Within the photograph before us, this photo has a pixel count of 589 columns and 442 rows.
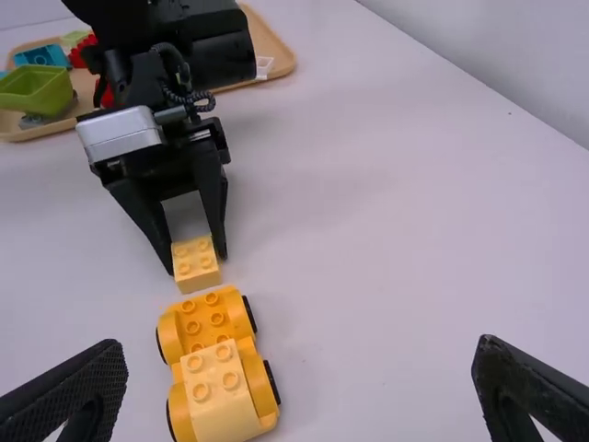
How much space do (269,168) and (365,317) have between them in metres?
0.177

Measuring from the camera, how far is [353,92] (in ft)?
1.462

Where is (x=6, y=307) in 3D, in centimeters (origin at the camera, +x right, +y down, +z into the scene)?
(-22.0, 6.2, 27.2)

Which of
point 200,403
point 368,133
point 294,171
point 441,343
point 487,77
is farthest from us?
point 487,77

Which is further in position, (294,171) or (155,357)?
(294,171)

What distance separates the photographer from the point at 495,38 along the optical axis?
17.42 inches

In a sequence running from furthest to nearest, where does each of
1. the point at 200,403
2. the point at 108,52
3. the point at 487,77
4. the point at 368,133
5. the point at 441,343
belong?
the point at 487,77
the point at 368,133
the point at 108,52
the point at 441,343
the point at 200,403

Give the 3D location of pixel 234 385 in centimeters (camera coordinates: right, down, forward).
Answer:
(-3.2, 8.3, 18.7)

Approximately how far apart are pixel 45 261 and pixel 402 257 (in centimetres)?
29.4

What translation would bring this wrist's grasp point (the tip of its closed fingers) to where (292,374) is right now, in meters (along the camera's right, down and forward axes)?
(-0.003, 0.061, 0.136)

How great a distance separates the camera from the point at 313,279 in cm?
27.6

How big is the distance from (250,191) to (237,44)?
126mm

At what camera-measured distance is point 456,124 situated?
15.54 inches

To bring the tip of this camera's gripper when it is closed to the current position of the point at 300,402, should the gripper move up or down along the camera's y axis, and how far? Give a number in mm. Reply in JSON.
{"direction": "down", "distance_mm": 74}

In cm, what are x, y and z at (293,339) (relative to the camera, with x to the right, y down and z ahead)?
(-0.2, 7.8, 24.6)

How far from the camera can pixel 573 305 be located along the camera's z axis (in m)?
0.252

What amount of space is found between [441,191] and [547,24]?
0.768 feet

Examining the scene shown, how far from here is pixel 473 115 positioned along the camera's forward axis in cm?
40.5

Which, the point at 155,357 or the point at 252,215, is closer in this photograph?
the point at 155,357

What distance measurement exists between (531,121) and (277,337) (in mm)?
366

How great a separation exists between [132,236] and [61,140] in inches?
7.52

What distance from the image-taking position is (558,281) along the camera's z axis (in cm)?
26.5

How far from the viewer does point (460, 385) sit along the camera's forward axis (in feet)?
0.727

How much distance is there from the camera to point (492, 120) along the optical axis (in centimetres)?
39.9

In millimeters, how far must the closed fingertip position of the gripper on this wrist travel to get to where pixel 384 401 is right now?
152

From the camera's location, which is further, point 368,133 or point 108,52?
point 368,133

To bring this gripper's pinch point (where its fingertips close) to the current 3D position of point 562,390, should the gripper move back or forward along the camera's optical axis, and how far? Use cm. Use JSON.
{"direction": "back", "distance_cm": 3.1}
